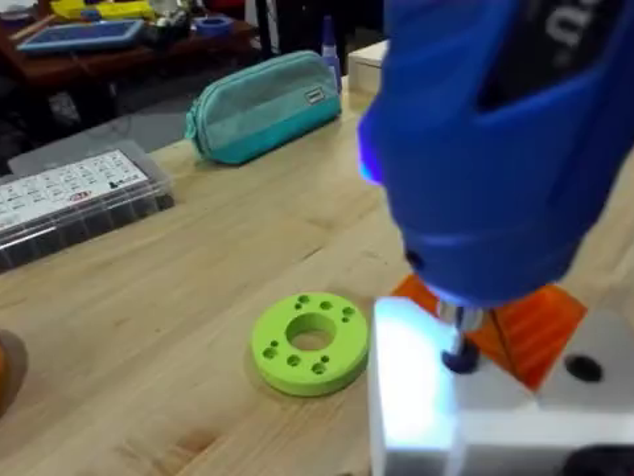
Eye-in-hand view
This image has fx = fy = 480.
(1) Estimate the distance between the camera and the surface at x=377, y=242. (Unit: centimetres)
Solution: Around 47.6 cm.
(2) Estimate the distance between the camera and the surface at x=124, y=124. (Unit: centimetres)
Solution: Around 154.8 cm.
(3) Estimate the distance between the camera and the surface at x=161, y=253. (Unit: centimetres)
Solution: Around 48.6 cm.
